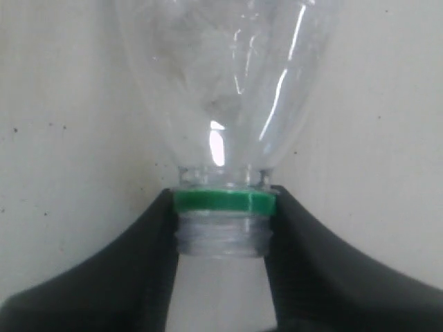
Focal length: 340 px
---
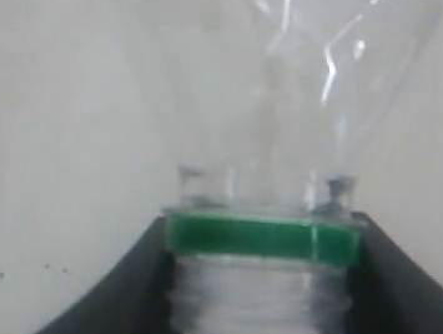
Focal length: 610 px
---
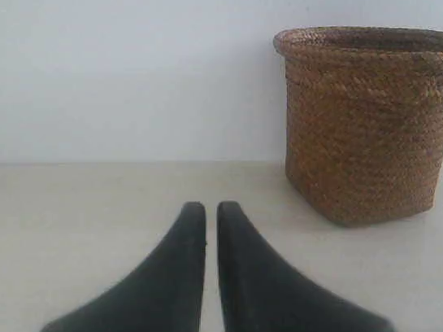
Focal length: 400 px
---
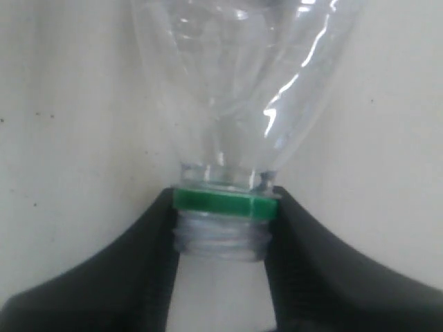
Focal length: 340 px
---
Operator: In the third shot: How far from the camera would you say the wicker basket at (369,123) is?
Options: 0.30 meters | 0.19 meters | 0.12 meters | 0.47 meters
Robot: 0.47 meters
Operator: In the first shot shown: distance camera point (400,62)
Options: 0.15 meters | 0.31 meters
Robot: 0.15 meters
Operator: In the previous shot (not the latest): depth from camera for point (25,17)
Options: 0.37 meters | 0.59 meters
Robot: 0.59 meters
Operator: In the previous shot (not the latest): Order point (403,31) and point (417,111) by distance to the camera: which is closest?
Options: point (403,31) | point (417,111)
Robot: point (417,111)
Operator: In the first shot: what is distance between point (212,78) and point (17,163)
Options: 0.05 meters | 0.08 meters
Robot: 0.08 meters
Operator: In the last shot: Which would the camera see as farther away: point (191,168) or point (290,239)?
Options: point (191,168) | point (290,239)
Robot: point (191,168)
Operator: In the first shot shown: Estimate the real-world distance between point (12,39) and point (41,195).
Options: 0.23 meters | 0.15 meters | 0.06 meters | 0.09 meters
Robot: 0.06 meters
